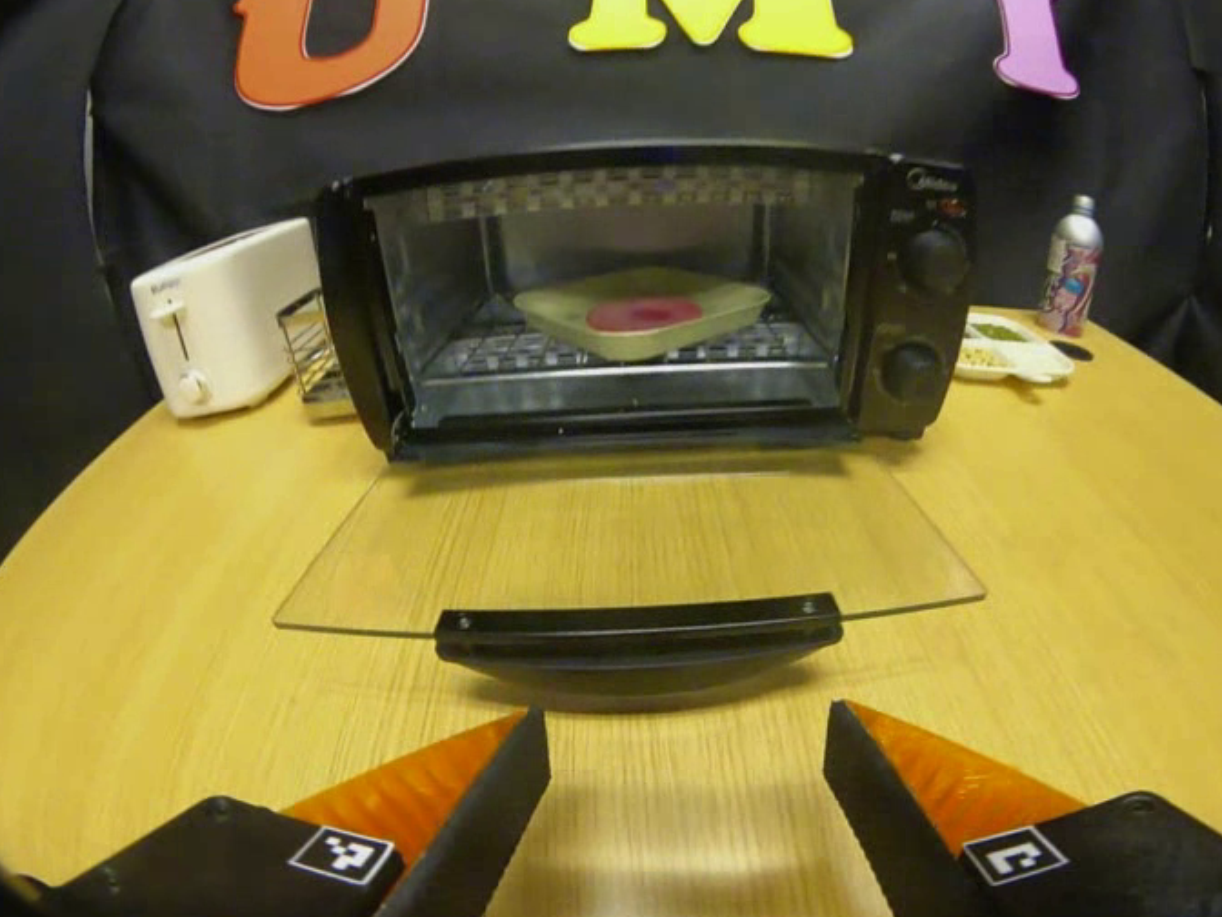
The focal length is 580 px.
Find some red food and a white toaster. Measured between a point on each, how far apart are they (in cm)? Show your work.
Red food: at (641, 312), depth ≈ 34.4 cm
White toaster: at (213, 352), depth ≈ 33.0 cm
Offset in the image plane ≈ 34.5 cm
Depth offset = 34.4 - 33.0 = 1.4 cm
Straight-line distance = sqrt(offset in the image plane^2 + depth offset^2) = sqrt(34.5^2 + 1.4^2) = 34.5 cm
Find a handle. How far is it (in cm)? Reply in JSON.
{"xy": [713, 630], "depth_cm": 16.8}
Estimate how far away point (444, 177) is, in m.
0.21
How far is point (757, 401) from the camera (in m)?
0.30
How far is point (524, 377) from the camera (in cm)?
31.3
